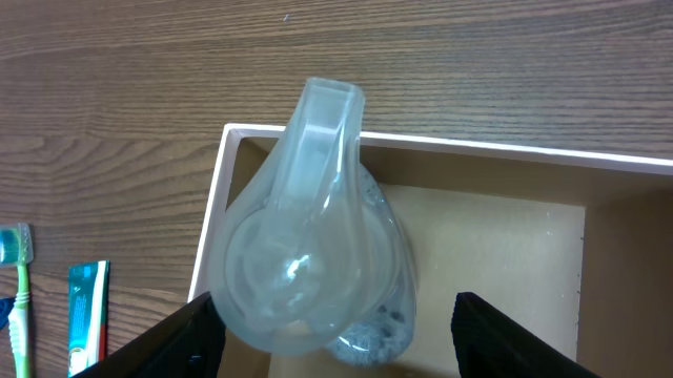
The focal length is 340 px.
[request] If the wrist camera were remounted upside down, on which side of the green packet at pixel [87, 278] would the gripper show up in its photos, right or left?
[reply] left
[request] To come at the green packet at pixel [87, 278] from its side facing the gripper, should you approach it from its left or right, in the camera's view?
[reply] right
